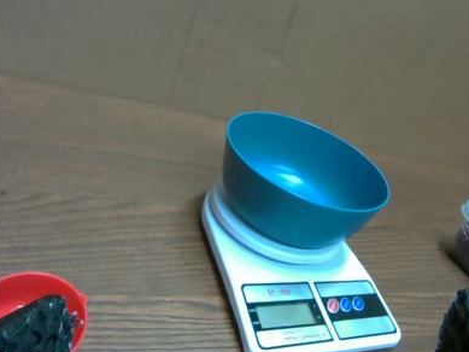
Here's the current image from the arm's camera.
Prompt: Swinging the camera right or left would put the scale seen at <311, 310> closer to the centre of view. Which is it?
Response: right

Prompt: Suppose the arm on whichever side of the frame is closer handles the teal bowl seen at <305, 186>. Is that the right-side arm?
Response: yes

